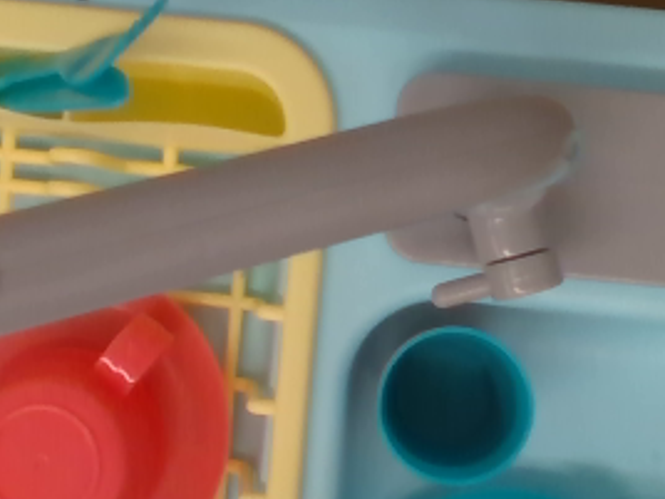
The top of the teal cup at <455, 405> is 4 in above the table.
